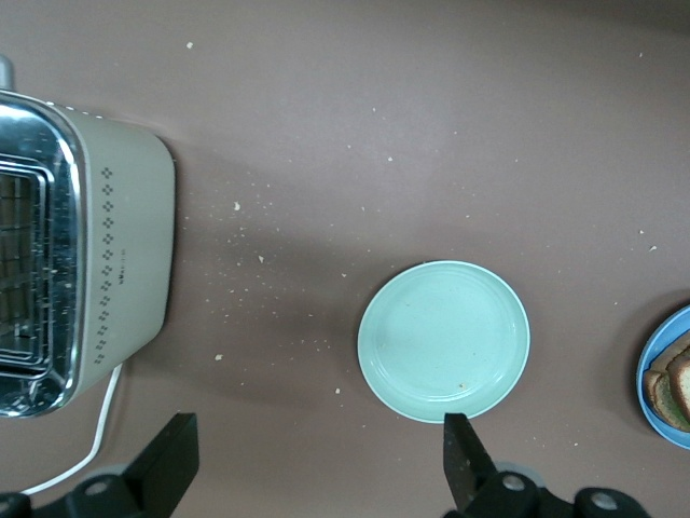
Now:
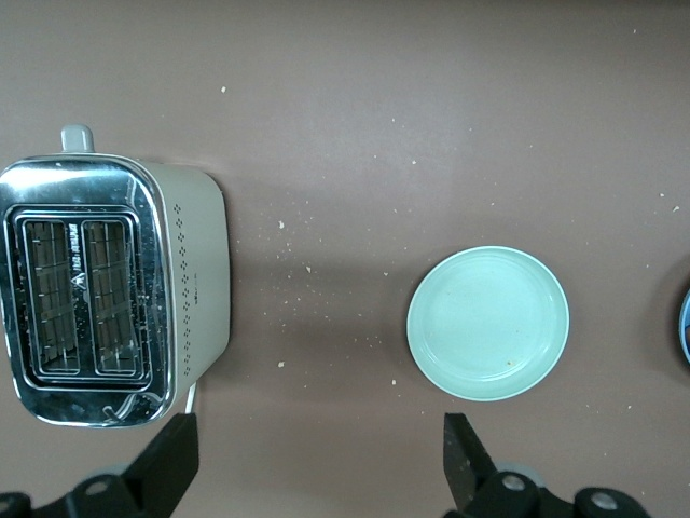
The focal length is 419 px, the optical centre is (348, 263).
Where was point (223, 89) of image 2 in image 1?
[190, 44]
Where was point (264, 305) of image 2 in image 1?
[207, 292]
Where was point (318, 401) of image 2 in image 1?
[254, 402]
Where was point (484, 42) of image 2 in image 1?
[483, 40]
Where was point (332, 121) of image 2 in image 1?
[307, 100]
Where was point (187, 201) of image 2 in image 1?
[122, 165]
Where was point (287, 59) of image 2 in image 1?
[266, 23]
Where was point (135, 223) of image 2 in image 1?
[48, 183]
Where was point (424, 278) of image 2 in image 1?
[384, 286]
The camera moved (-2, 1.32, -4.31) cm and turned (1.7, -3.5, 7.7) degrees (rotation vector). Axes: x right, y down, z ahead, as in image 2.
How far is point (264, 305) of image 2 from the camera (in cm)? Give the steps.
Same point in image 1: (207, 292)
Lens distortion: small
With the camera's turn undone = (207, 292) rotated by (-1.7, 3.5, -7.7) degrees = (240, 321)
Shift in x = 240 - 264 = -24 px
Pixels from centre = 240 - 348 = -108 px
Depth = (focal length * move right - pixels from centre * move ahead) / shift = (419 * (-2) - (-108) * (-4.31)) / (-24) = (-838 - 465.48) / (-24) = -1303.48 / (-24) = 54.3 cm
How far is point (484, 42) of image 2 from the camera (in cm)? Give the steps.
Same point in image 1: (483, 40)
Lens distortion: small
With the camera's turn undone = (483, 40) rotated by (-1.7, 3.5, -7.7) degrees = (479, 34)
Shift in y = 34 - 42 = -8 px, too small to triangulate
Depth by eye ≈ 48.4 cm
